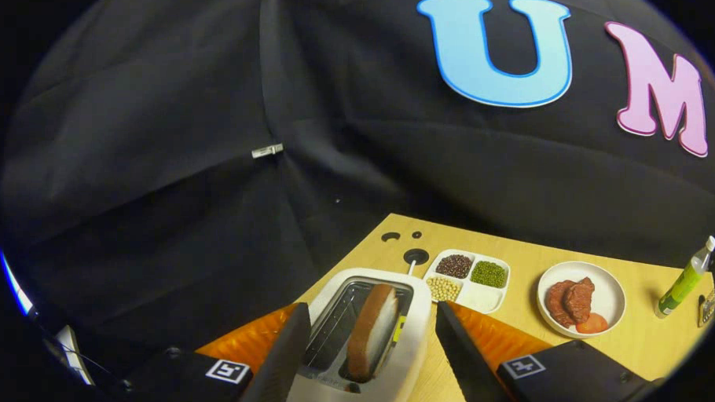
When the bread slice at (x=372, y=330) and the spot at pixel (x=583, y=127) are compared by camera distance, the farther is the spot at pixel (x=583, y=127).
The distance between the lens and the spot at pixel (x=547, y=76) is 34.9 centimeters.
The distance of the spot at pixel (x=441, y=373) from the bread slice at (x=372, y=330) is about 22.9 centimeters.
